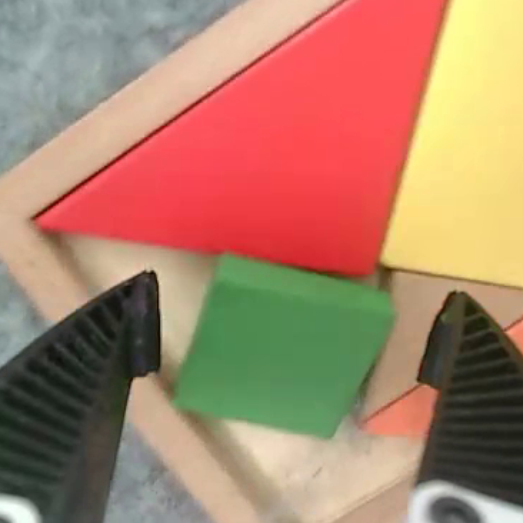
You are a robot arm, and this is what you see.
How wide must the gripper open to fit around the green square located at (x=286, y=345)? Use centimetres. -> 3.6 cm
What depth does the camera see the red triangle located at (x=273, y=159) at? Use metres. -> 0.127 m
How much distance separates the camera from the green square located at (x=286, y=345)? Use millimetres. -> 128 mm
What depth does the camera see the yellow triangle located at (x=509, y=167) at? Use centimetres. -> 12.9 cm
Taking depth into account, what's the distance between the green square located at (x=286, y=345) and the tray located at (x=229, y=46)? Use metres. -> 0.059 m
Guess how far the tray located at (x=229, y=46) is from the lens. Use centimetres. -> 12.3 cm
